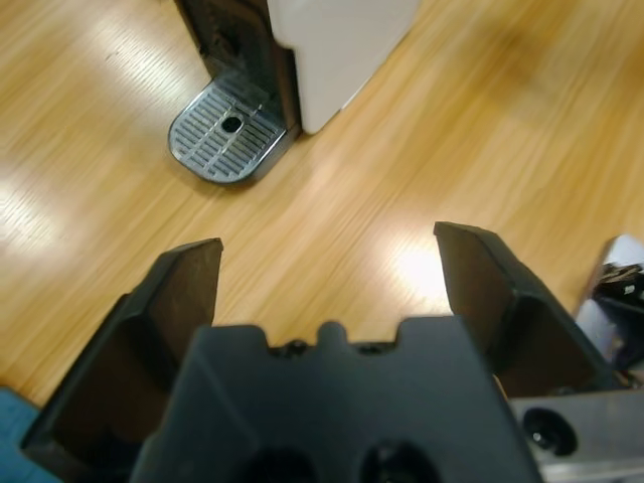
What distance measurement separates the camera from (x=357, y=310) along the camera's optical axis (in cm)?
24.2

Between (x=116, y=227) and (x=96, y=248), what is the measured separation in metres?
0.023

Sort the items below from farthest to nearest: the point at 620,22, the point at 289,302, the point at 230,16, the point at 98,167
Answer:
the point at 620,22 → the point at 98,167 → the point at 289,302 → the point at 230,16

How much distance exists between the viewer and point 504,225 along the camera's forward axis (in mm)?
261

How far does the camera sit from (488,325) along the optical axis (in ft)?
0.283

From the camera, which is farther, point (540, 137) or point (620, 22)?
point (620, 22)

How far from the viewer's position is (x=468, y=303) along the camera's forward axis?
0.327ft

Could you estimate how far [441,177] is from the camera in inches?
10.62

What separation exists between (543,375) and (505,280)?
24mm

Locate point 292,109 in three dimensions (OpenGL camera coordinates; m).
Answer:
(-0.028, 0.118, -0.232)

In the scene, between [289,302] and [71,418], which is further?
[289,302]

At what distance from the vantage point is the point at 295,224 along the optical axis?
257 mm

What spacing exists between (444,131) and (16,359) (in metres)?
0.411

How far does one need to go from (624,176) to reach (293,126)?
1.024 feet

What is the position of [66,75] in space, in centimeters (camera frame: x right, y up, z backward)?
(-25.5, 18.0, -28.2)

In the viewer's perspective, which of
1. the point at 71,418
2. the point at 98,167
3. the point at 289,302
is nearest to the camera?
the point at 71,418

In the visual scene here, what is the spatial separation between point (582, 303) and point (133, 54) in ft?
1.538

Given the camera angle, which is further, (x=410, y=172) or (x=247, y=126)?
(x=410, y=172)

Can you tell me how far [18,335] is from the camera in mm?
232

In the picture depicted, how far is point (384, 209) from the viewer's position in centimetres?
26.2

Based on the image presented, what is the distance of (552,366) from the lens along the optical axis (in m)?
0.069

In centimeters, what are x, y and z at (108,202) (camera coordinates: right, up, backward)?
(-19.0, 5.0, -25.7)

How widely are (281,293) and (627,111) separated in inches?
15.38
